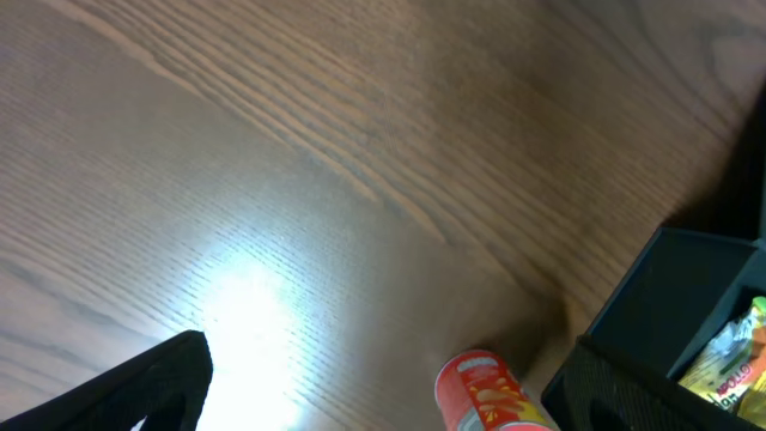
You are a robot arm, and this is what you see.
If the hand keeps moving straight where it points, how far until the fingertips are level with the yellow snack packet located at <727, 366>?
15.8 cm
How far forward of the tool tip is the can, along the tool axis?
10.8 cm
How far to the left or right of where the gripper is pointing is the yellow snack packet located at <727, 366>?
right by 27.9 cm
Does the can lie on the left-hand or right-hand side of the gripper?
right
